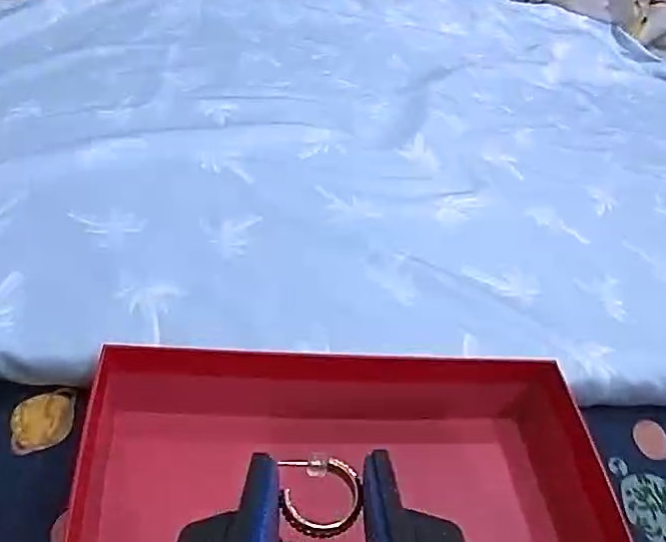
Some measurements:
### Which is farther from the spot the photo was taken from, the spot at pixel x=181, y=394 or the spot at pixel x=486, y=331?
spot at pixel x=486, y=331

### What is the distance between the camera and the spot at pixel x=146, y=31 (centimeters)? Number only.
66.7

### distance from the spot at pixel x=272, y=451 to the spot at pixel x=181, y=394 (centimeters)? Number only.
5.5

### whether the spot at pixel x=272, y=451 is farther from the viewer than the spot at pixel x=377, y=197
No

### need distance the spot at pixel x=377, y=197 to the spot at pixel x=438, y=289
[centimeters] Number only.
10.2

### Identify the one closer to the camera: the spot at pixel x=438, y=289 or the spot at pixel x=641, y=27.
spot at pixel x=438, y=289

